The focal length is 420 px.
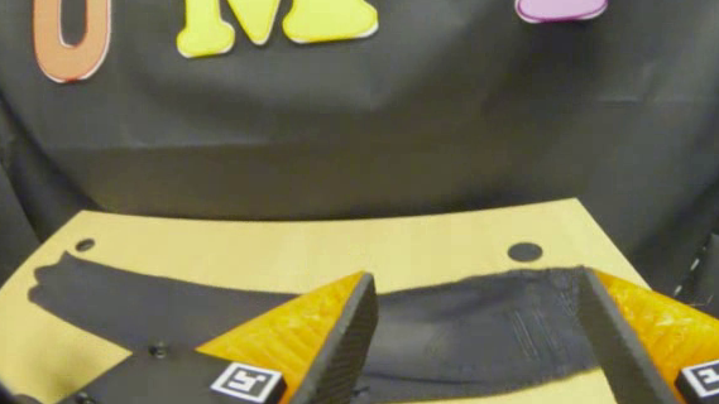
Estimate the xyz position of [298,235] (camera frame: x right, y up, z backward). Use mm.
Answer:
(-110, -71, -726)

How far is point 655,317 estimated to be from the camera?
0.09 metres

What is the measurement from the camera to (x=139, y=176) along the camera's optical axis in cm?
75.7

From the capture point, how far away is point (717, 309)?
69.3 cm

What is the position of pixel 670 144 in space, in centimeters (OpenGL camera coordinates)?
(57.2, 9.6, -58.5)

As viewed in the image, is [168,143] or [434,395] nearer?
[434,395]

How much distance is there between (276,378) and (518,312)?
0.43 m

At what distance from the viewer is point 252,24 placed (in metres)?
0.56

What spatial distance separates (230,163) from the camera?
0.71 metres

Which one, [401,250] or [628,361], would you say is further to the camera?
[401,250]

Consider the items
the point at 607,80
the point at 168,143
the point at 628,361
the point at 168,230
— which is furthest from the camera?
the point at 168,230

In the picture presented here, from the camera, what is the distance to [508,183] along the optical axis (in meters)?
0.69

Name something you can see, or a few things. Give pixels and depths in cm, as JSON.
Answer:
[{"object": "jeans", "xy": [471, 331], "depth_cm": 44.8}]

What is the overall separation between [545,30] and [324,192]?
1.602 feet

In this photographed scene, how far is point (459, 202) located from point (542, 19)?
39.0cm

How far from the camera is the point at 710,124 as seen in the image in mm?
545

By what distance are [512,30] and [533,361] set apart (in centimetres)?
51.9

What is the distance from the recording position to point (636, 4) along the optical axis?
0.47m
